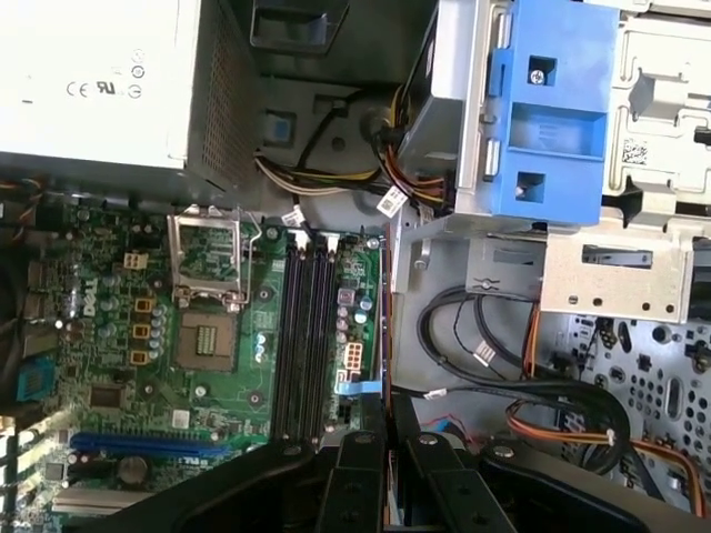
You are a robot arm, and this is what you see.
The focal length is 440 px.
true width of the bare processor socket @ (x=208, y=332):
3.9 cm
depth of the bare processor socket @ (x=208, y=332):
31.0 cm
